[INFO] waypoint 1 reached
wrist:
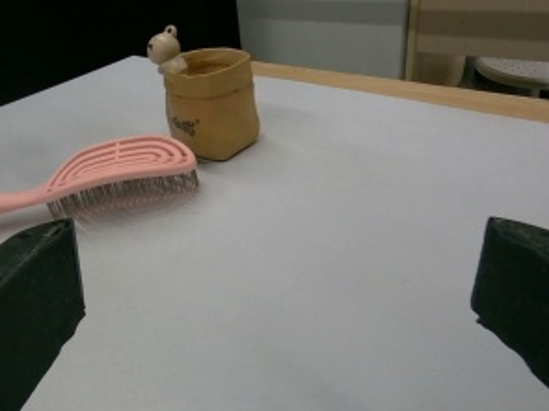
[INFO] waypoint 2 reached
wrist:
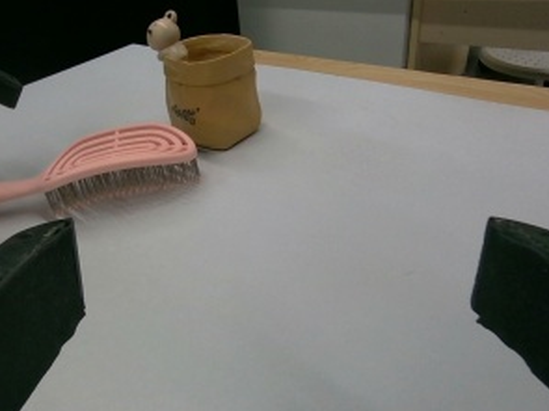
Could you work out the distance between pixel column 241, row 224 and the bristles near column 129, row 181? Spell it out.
ten centimetres
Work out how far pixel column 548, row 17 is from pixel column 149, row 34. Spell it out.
one hundred thirty centimetres
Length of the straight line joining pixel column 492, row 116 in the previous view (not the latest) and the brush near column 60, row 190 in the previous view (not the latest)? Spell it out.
thirty-six centimetres
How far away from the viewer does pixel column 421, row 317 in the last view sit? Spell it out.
twenty centimetres
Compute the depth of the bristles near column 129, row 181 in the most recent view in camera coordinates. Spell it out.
thirty centimetres
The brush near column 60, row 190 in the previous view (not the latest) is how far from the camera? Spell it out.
twenty-eight centimetres
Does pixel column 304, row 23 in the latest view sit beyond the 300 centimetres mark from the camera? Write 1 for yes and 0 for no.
0
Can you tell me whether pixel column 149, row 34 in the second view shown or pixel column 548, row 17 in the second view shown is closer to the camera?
pixel column 149, row 34 in the second view shown
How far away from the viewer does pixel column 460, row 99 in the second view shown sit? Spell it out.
thirty-eight centimetres
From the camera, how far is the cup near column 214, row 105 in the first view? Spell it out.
thirty-two centimetres
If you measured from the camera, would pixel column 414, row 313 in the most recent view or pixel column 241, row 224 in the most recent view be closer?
pixel column 414, row 313 in the most recent view
